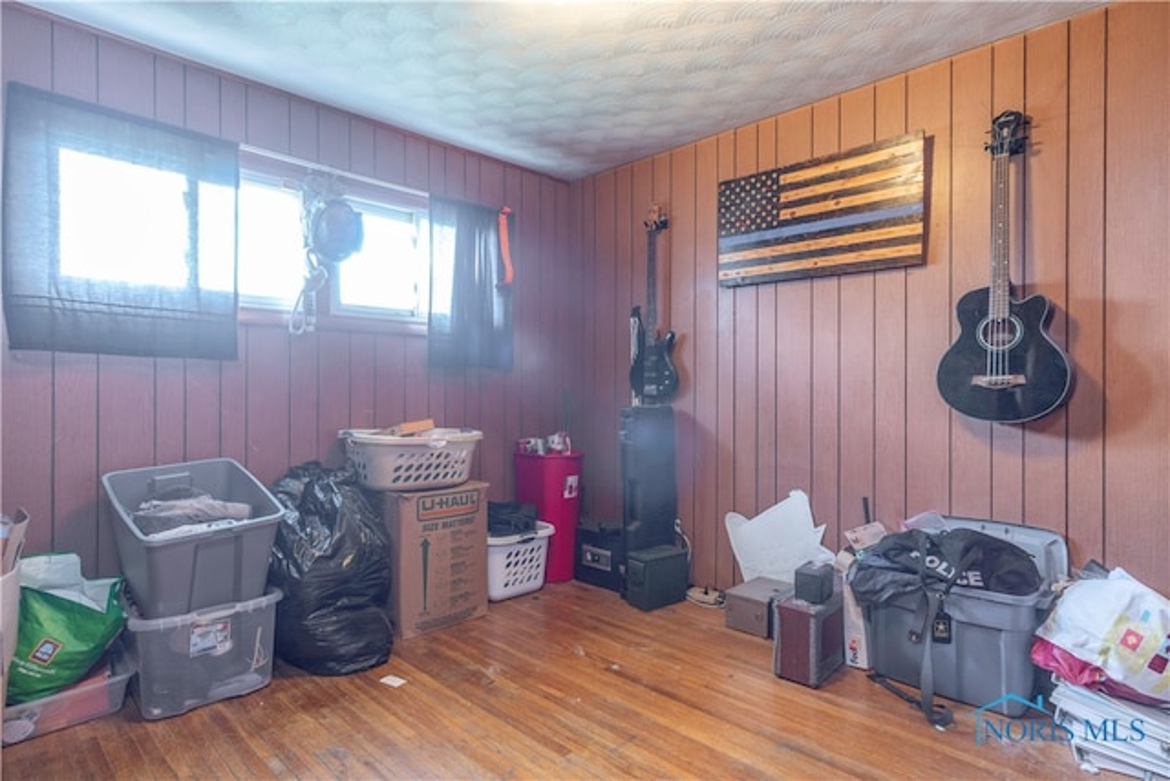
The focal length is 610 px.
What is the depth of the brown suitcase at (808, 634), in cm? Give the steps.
Edge pixels: (808, 603), (808, 687)
Physical size ≈ 31.0 cm
Size in pixels = 687 - 603 = 84 px
Distance = focal length × physical size / size in pixels = 610 × 31.0 / 84 = 225.1 cm
